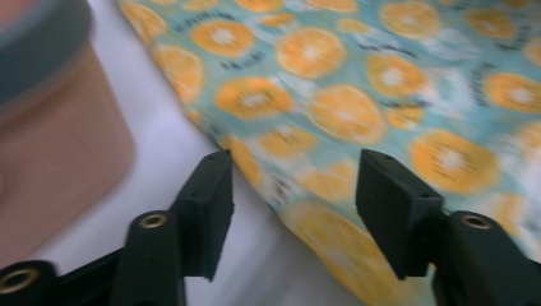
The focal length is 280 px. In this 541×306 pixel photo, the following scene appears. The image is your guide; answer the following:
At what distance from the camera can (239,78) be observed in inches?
7.18

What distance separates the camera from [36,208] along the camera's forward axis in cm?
10.4

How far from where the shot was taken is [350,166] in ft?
0.50

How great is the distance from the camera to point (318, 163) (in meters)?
0.15

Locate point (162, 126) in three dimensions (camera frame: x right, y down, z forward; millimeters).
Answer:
(-64, -16, 165)

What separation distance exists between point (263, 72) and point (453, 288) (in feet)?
0.52

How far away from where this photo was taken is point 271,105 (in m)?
0.17

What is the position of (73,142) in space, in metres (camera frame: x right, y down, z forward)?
(-0.071, -0.004, 0.099)

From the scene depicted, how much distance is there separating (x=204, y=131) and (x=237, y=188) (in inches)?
1.60

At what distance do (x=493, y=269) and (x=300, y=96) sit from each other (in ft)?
0.47

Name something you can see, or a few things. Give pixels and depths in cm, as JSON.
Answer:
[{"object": "bag", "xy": [356, 96], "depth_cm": 18.5}]

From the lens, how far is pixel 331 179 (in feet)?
0.47

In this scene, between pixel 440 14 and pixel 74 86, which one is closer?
pixel 74 86

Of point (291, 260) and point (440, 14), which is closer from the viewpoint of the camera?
point (291, 260)

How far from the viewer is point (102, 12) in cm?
21.6

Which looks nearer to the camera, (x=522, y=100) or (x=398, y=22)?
(x=522, y=100)

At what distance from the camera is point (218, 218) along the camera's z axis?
0.08 metres

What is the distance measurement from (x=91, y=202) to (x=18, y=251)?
0.03 m
